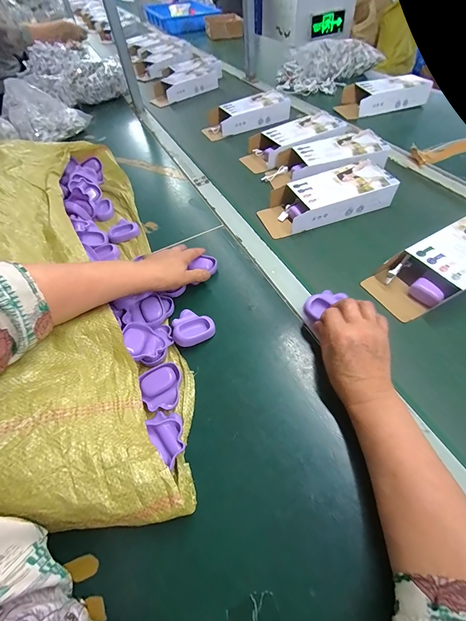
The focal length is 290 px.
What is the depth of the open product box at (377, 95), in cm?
81.4
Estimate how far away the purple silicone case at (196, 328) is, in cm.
44.2
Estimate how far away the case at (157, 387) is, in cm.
39.3
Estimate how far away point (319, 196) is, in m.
0.535
